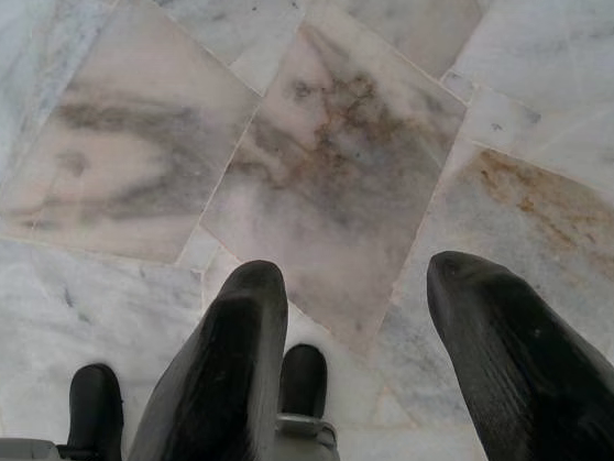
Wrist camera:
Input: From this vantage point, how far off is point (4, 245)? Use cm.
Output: Maybe 71.6cm.
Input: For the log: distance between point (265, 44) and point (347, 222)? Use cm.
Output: Estimated: 33.8cm.
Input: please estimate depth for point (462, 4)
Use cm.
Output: It's about 75.4cm away.
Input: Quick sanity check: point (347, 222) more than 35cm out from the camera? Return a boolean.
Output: True
